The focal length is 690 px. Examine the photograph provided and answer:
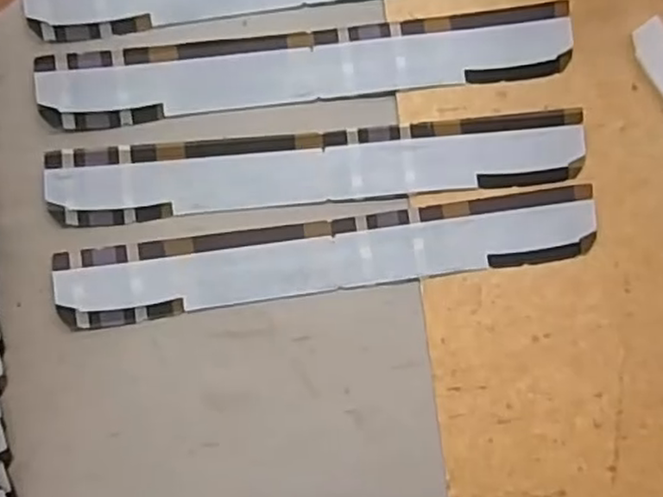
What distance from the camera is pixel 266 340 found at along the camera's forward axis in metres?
0.33

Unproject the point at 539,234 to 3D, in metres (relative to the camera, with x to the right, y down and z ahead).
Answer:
(0.104, -0.007, 0.347)

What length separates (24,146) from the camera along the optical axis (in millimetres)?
325

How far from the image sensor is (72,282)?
1.060 ft

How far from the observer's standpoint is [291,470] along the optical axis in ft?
1.08

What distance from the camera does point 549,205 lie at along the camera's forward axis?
0.35 meters

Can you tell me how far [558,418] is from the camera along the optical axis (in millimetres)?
344

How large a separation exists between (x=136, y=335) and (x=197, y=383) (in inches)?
1.44

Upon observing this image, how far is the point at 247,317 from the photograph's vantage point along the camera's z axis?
0.33m

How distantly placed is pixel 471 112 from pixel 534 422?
15.8 centimetres

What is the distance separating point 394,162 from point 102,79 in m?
0.14

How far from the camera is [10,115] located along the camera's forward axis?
0.33m

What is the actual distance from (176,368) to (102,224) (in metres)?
0.08

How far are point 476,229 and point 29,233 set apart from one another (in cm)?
21.4

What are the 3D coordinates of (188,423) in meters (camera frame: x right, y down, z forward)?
(-0.068, 0.083, 0.327)

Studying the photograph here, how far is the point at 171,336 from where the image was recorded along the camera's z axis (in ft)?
1.07

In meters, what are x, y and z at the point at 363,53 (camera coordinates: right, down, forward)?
(0.016, -0.097, 0.345)

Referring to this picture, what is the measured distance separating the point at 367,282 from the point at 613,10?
0.633 ft
